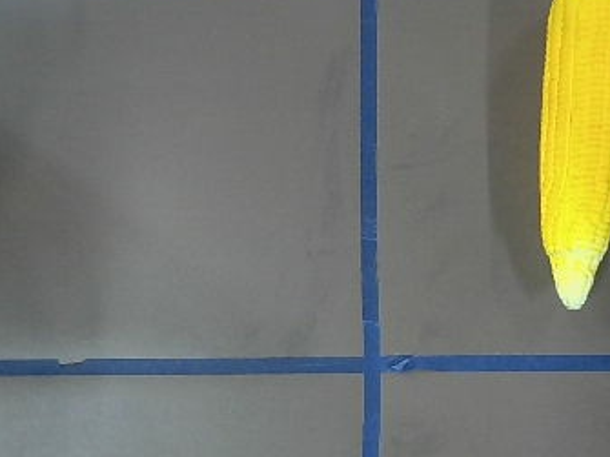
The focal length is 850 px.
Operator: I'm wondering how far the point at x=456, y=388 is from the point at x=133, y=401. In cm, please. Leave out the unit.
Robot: 19.7
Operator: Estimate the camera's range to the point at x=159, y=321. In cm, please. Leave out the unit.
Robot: 51.7
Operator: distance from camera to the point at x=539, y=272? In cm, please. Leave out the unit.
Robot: 50.5
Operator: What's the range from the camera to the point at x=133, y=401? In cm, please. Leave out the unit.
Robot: 51.8
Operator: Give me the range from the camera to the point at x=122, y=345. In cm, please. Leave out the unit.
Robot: 51.9
